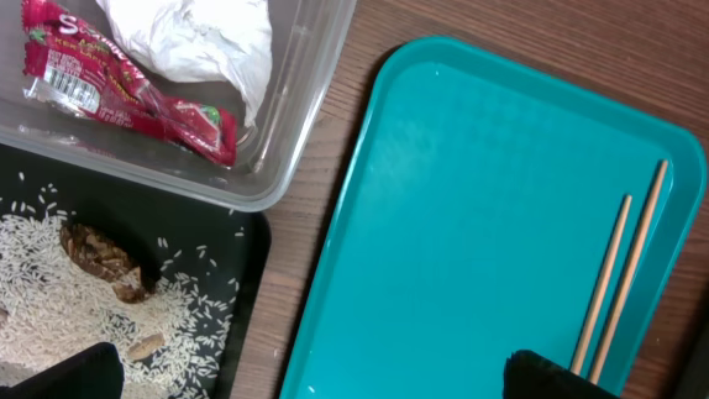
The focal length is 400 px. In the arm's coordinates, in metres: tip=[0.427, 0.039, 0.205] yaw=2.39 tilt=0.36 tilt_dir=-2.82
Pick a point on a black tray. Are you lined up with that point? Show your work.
Black tray: pixel (242, 252)
Where the gripper would land: (265, 230)
Offset right in the image ≈ -0.017 m
Offset up in the image ≈ -0.017 m
Image right, in the arm's axes = (cos(yaw), sin(yaw)) = (cos(2.39), sin(2.39)) = (-0.731, 0.683)
Image up, in the arm's axes = (-sin(yaw), cos(yaw)) = (-0.683, -0.731)
Move = offset right · image right + offset up · image up = -0.017 · (-0.731, 0.683) + (-0.017) · (-0.683, -0.731) = (0.024, 0.001) m
New position = tip + move = (0.427, 0.039) + (0.024, 0.001) = (0.451, 0.040) m
Distance to move = √(0.024² + 0.001²) = 0.024 m
Lined up (within 0.02 m)? 0.024 ≥ 0.02, so no
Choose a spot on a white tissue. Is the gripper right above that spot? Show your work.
White tissue: pixel (203, 36)
Where the gripper would land: (265, 230)
Offset right in the image ≈ -0.038 m
Offset up in the image ≈ 0.124 m
Image right, in the arm's axes = (cos(yaw), sin(yaw)) = (cos(2.39), sin(2.39)) = (-0.731, 0.683)
Image up, in the arm's axes = (-sin(yaw), cos(yaw)) = (-0.683, -0.731)
Move = offset right · image right + offset up · image up = -0.038 · (-0.731, 0.683) + 0.124 · (-0.683, -0.731) = (-0.057, -0.117) m
New position = tip + move = (0.427, 0.039) + (-0.057, -0.117) = (0.370, -0.078) m
Distance to move = √((-0.057)² + (-0.117)²) = 0.130 m
Lined up (within 0.02 m)? 0.130 ≥ 0.02, so no
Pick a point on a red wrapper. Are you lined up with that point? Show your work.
Red wrapper: pixel (130, 100)
Where the gripper would land: (265, 230)
Offset right in the image ≈ -0.079 m
Offset up in the image ≈ 0.083 m
Image right, in the arm's axes = (cos(yaw), sin(yaw)) = (cos(2.39), sin(2.39)) = (-0.731, 0.683)
Image up, in the arm's axes = (-sin(yaw), cos(yaw)) = (-0.683, -0.731)
Move = offset right · image right + offset up · image up = -0.079 · (-0.731, 0.683) + 0.083 · (-0.683, -0.731) = (0.001, -0.115) m
New position = tip + move = (0.427, 0.039) + (0.001, -0.115) = (0.428, -0.076) m
Distance to move = √(0.001² + (-0.115)²) = 0.115 m
Lined up (within 0.02 m)? 0.115 ≥ 0.02, so no
